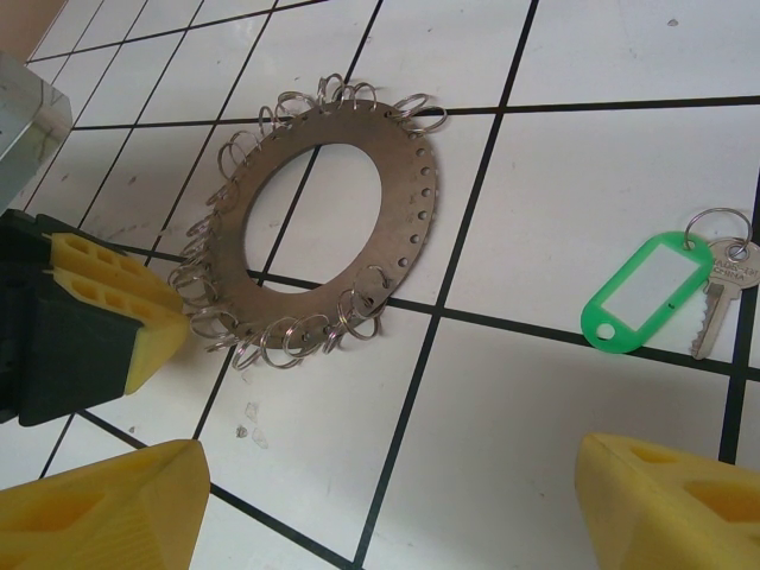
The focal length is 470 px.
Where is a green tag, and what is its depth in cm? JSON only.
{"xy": [663, 273], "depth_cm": 15.6}
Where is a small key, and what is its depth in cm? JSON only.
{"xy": [732, 276], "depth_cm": 14.7}
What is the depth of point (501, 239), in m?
0.190
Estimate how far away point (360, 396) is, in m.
0.191
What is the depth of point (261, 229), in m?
0.255
